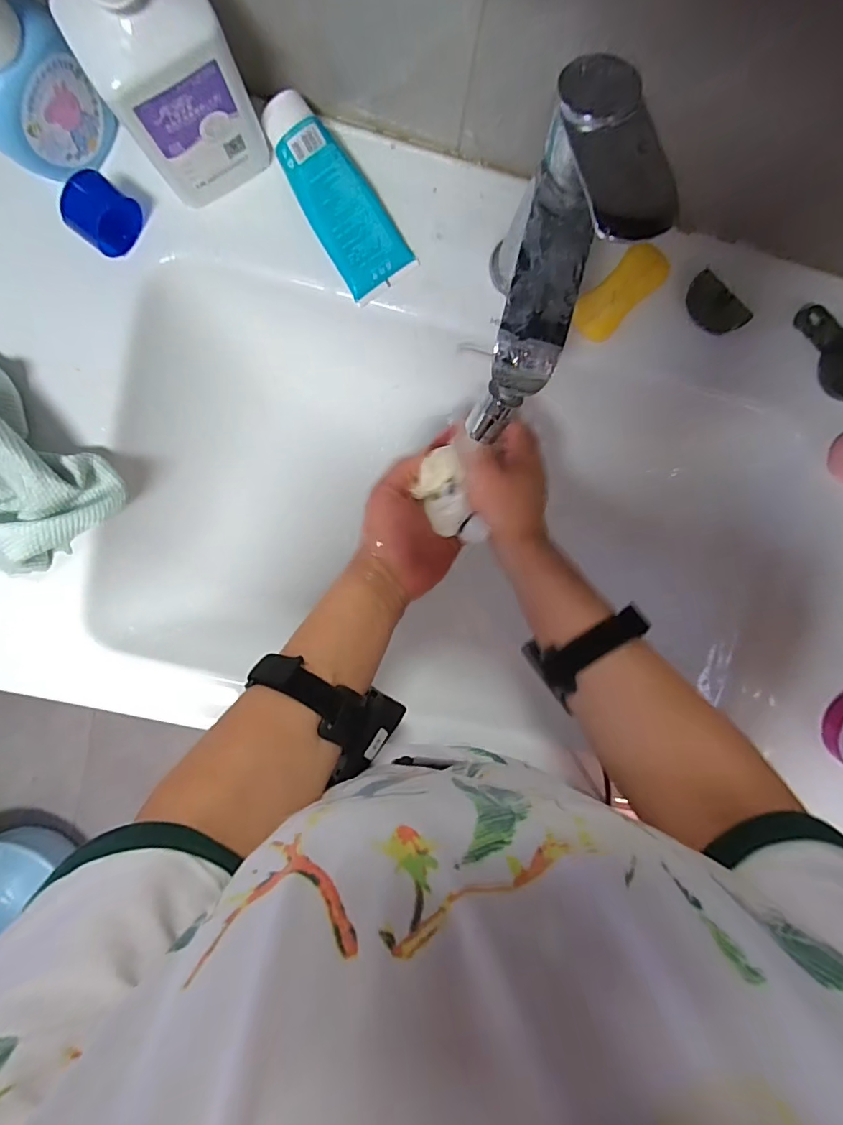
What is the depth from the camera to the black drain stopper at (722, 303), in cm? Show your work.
Edge pixels: (694, 277), (742, 327)
True size parallel to the image plane ~ 6.0 cm
Size in the image = sqrt((742 - 694)**2 + (327 - 277)**2) = 69 px
Focal length ~ 490 px
Depth = focal length * true size / size in the image = 490 * 6.0 / 69 = 42.6 cm
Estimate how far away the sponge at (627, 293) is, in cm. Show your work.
Edge pixels: (661, 250), (578, 333)
True size parallel to the image plane ~ 9.9 cm
Size in the image = sqrt((661 - 578)**2 + (333 - 250)**2) = 117 px
Depth = focal length * true size / size in the image = 490 * 9.9 / 117 = 41.5 cm
